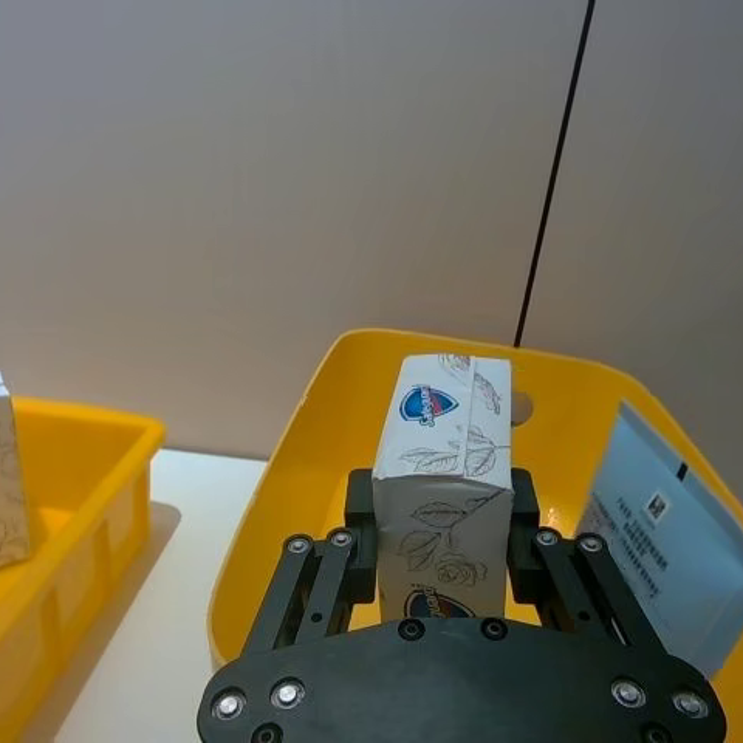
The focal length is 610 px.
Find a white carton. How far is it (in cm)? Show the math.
Pixel: (443, 452)
Edges: (373, 488), (511, 486)
Apparent size = sqrt((511 - 373)^2 + (488 - 486)^2) = 138 px
Physical size: about 3.4 cm
Depth = focal length * physical size / apparent size = 610 * 3.4 / 138 = 15.0 cm
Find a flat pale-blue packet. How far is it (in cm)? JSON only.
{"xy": [672, 534], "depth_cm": 15.9}
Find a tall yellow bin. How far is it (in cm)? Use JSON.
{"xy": [290, 472], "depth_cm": 28.3}
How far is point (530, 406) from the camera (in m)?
0.436
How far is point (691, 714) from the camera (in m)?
0.106
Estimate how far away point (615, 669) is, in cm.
11.2
